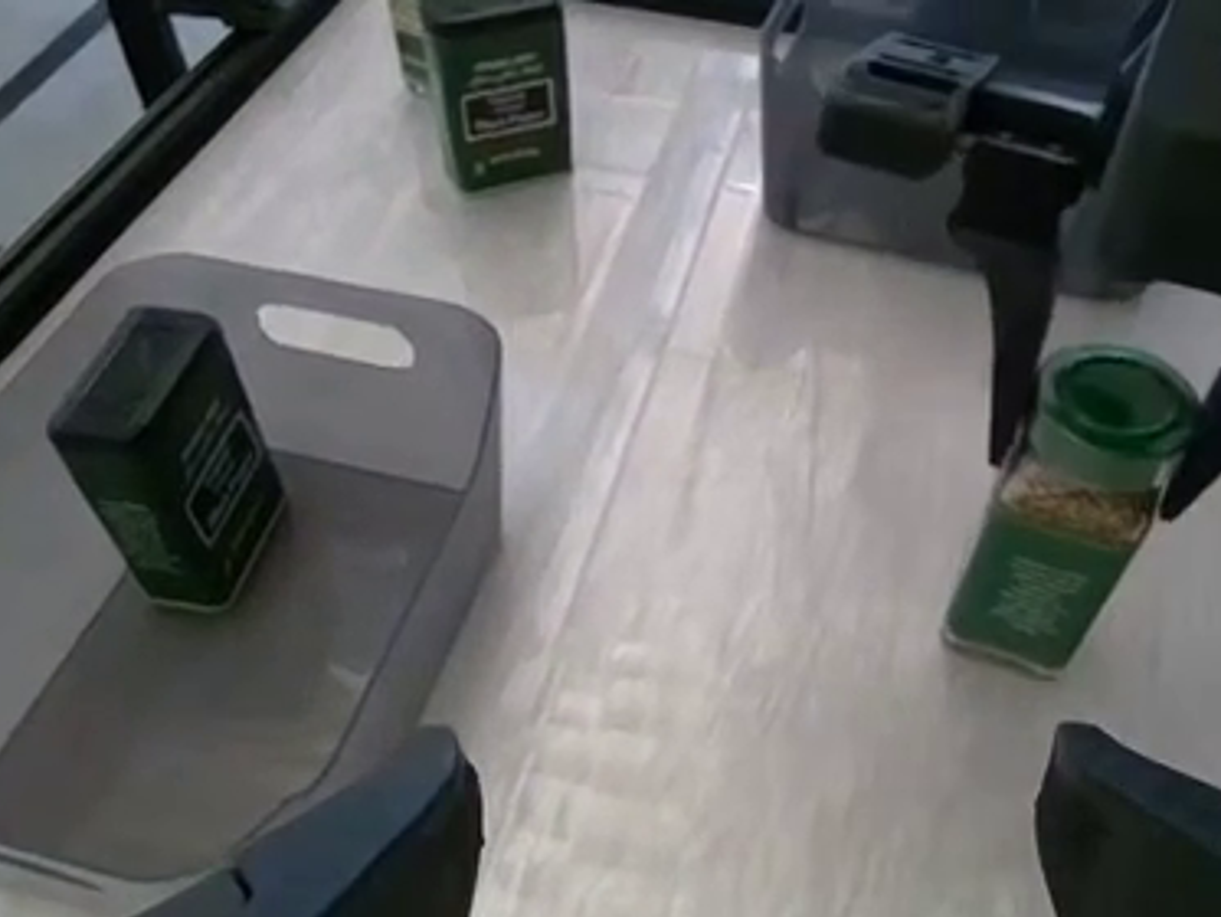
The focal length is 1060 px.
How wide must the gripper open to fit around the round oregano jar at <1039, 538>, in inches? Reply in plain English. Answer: A gripper closing on the round oregano jar at <1039, 538> needs an opening of about 1.8 inches.
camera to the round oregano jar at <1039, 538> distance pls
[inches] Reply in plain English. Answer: The depth of the round oregano jar at <1039, 538> is 12.7 inches.
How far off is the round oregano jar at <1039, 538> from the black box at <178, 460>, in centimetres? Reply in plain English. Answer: A straight line from the black box at <178, 460> to the round oregano jar at <1039, 538> would be 27.7 centimetres long.
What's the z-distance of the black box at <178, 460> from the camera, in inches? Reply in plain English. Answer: The estimated depth of the black box at <178, 460> from the camera is 13.7 inches.
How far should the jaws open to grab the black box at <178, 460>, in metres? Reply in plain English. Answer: The physical width of the black box at <178, 460> comes out to 0.064 metres.
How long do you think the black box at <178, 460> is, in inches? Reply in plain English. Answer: From one end to the other, the black box at <178, 460> is roughly 3.8 inches.
